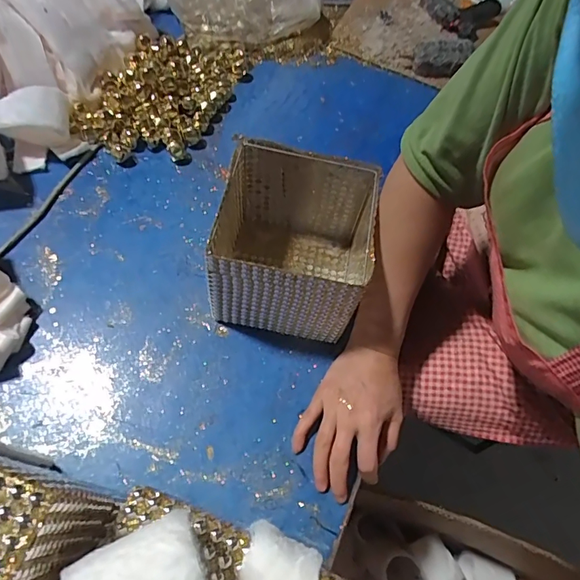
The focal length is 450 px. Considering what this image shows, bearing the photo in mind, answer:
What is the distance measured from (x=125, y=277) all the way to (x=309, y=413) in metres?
0.29

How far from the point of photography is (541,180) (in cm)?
30.6

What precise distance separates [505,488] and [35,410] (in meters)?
1.22

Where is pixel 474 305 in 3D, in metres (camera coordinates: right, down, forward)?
(0.252, 0.021, 0.619)

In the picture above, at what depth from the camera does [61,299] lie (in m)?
0.56

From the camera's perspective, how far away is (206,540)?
0.882 ft

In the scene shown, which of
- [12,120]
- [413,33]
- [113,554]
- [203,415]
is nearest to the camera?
[113,554]

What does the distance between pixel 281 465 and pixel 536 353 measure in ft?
0.94

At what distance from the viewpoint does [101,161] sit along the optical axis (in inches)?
26.85

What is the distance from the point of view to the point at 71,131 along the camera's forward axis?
70.0cm

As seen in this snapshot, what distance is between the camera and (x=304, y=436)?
486 mm

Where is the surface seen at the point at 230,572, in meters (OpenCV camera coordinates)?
(-0.035, 0.164, 0.263)

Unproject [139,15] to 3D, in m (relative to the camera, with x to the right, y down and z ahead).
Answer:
(-0.312, -0.568, 0.936)

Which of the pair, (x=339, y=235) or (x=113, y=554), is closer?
(x=113, y=554)

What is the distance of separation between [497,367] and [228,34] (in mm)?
794

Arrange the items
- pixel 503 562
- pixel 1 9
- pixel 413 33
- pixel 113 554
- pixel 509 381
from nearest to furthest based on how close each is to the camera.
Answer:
pixel 113 554, pixel 509 381, pixel 1 9, pixel 503 562, pixel 413 33

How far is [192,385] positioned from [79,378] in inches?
5.02

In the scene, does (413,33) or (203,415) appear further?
(413,33)

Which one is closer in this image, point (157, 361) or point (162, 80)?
point (157, 361)

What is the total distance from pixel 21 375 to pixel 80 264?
152 millimetres

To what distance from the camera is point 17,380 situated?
19.85 inches

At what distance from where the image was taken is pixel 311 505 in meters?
0.47

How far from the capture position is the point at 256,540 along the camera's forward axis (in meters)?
0.27
